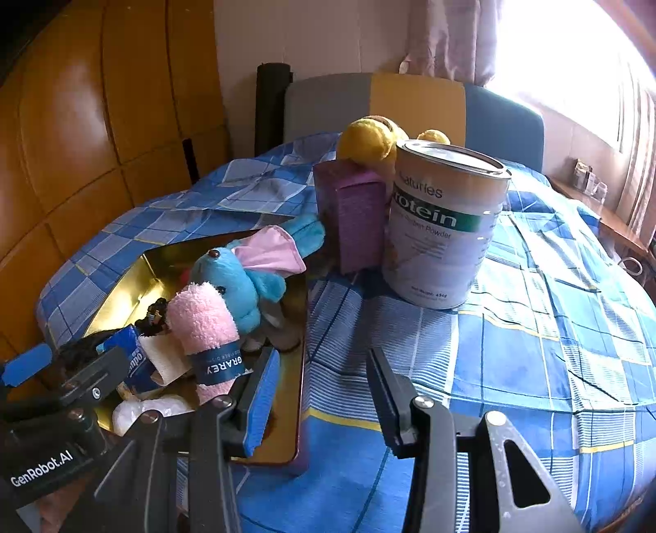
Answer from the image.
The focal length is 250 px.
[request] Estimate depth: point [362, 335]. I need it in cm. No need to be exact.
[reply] 25 cm
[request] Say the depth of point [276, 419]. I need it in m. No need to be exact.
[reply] 0.19 m
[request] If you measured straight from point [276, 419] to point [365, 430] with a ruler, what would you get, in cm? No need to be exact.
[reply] 7 cm
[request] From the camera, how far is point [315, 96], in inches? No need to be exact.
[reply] 32 in
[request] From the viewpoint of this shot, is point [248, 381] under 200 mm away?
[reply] yes
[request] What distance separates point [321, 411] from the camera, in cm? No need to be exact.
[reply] 19 cm
